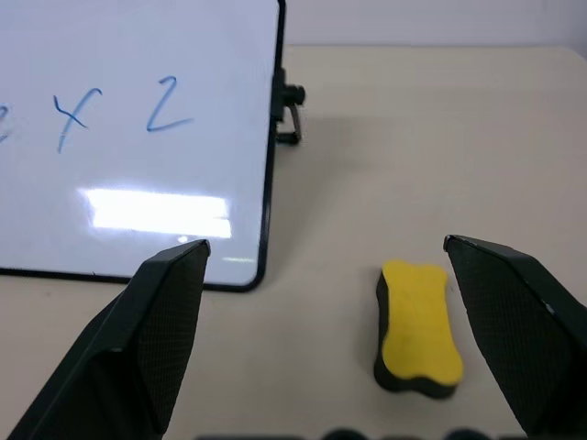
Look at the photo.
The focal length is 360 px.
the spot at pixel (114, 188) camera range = 22.0 centimetres
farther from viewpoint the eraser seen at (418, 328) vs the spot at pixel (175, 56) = the spot at pixel (175, 56)
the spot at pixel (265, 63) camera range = 23.3 centimetres
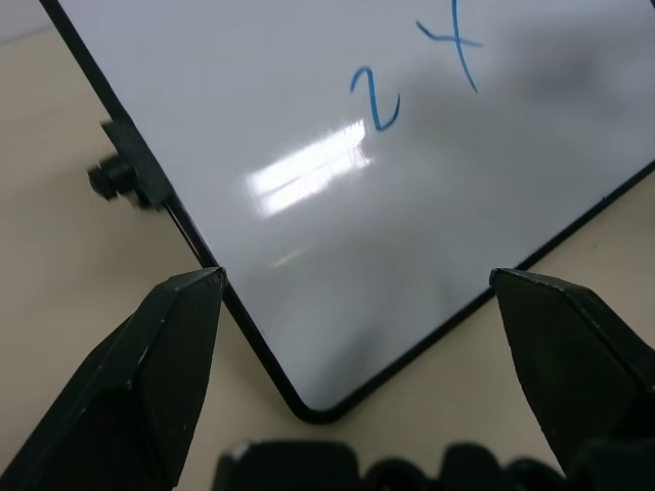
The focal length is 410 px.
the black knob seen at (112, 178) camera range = 12.8 centimetres
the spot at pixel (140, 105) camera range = 13.9 centimetres
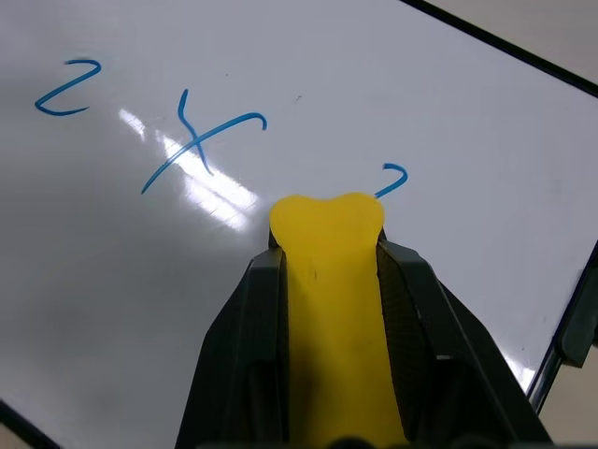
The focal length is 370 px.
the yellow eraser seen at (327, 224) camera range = 10.4 centimetres
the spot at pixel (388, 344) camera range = 8.8 centimetres
